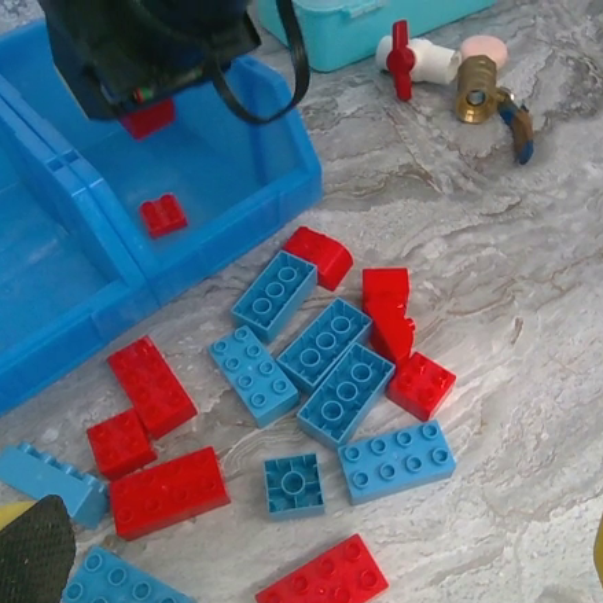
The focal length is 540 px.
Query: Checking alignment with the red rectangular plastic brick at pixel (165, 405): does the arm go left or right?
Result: left
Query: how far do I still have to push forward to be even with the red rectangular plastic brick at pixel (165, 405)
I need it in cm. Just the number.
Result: 21.7
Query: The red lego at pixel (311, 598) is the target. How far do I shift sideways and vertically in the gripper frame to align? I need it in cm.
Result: left 0.7, down 17.3
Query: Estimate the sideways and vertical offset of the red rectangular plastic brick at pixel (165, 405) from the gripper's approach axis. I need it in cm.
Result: left 10.1, down 11.8
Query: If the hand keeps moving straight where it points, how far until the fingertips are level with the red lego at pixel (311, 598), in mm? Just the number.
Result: 122
